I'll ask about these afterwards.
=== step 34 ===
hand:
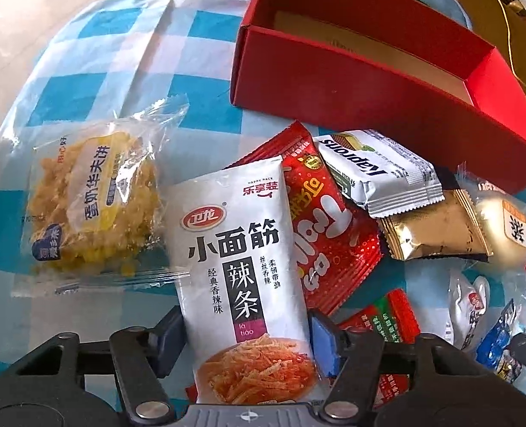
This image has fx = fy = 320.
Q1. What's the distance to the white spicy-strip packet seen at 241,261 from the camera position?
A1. About 0.146m from the camera.

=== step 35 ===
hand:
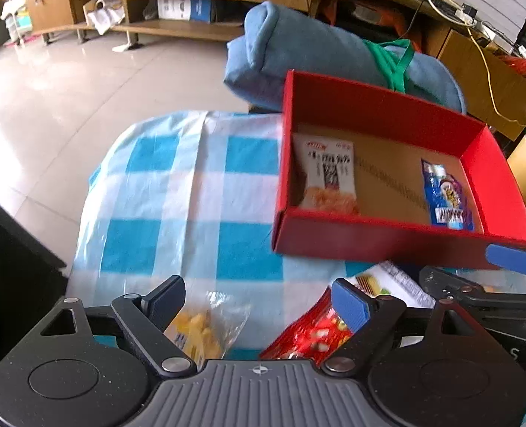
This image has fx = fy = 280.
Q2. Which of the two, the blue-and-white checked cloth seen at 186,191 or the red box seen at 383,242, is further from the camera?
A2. The blue-and-white checked cloth is farther.

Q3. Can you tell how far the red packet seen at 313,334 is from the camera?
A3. That's 0.186m.

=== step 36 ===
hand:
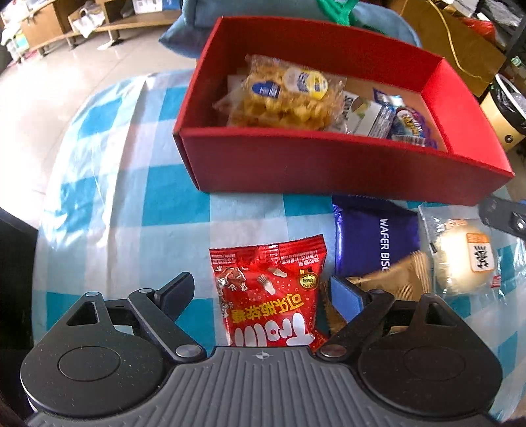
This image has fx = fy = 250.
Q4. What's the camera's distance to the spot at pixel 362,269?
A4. Around 0.157m.

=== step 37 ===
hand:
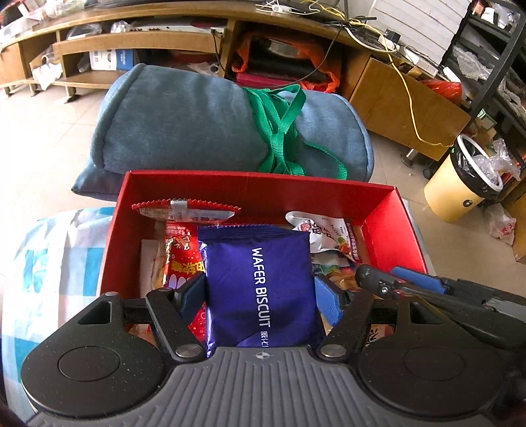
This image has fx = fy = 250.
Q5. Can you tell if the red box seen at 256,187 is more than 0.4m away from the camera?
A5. No.

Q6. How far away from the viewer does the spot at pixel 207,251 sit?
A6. Depth: 0.146m.

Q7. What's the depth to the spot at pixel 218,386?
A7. Approximately 0.047m.

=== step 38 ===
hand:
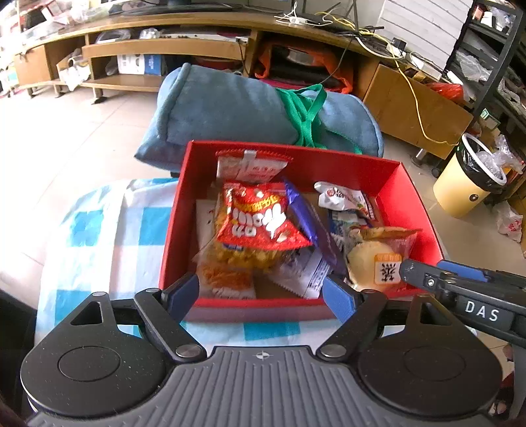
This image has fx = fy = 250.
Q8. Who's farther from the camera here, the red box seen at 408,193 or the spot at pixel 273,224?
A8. It's the red box seen at 408,193.

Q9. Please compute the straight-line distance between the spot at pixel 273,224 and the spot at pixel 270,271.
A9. Somewhere around 0.053m.

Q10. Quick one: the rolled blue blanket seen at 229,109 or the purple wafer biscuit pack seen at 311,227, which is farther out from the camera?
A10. The rolled blue blanket is the farther one.

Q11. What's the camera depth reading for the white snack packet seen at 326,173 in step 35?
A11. 0.262m or so.

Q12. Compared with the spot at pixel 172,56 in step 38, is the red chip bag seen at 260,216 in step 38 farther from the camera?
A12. No.

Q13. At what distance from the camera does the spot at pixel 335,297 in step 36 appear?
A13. About 0.127m from the camera.

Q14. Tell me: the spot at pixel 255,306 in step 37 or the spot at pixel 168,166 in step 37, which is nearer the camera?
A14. The spot at pixel 255,306 in step 37 is nearer.

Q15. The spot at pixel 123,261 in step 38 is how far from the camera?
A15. Roughly 0.241m.

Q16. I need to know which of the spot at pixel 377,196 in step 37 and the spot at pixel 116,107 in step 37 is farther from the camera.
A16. The spot at pixel 377,196 in step 37 is more distant.

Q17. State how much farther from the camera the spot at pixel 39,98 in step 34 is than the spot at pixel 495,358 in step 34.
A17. 0.035m farther.

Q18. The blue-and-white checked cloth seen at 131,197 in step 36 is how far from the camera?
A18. I'd estimate 0.185m.

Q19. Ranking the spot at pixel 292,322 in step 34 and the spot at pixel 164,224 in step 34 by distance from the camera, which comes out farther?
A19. My answer is the spot at pixel 164,224 in step 34.

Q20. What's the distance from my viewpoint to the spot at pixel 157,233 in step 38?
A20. Close to 0.267m.

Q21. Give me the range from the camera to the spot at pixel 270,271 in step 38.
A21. Roughly 0.239m from the viewpoint.

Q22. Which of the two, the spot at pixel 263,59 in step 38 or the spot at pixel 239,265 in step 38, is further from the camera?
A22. Farther: the spot at pixel 263,59 in step 38

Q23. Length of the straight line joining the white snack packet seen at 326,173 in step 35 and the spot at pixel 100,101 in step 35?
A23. roughly 0.825m

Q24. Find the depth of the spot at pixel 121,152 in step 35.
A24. Its depth is about 0.288m.

